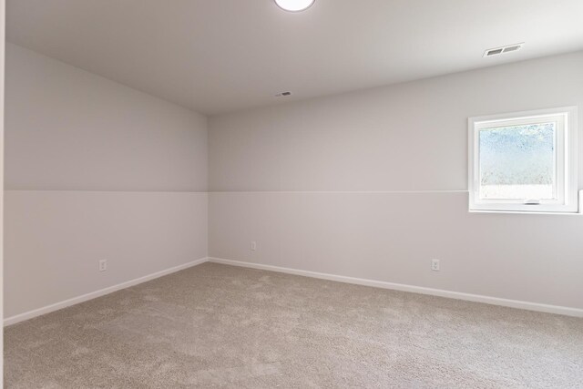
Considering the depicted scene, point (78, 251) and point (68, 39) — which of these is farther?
point (78, 251)

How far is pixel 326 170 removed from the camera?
12.9 ft

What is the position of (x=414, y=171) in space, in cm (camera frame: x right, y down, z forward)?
(142, -26, 339)

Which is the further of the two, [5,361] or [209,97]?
[209,97]

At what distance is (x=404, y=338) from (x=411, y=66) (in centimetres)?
257

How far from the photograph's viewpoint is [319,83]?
136 inches

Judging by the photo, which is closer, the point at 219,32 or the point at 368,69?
the point at 219,32

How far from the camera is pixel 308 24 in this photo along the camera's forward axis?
2297 mm

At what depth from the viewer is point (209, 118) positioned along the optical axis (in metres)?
4.85

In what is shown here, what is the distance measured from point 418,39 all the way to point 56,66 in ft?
11.2

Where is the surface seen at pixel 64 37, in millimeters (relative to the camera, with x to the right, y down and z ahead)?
(-1916, -1321, 2465)

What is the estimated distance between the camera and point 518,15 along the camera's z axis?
217 cm

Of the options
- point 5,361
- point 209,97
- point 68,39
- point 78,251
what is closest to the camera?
point 5,361

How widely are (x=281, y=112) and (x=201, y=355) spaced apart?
3.22m

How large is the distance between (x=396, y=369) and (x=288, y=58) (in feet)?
8.98

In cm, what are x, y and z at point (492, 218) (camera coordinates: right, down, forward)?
(205, 24, 299)

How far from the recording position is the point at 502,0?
202 cm

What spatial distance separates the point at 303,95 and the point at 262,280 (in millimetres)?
2470

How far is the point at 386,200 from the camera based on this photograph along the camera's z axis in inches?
137

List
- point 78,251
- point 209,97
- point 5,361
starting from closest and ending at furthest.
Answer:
1. point 5,361
2. point 78,251
3. point 209,97

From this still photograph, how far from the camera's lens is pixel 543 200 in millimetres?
2906

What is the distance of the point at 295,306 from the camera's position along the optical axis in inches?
114

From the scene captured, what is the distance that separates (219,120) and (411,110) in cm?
290
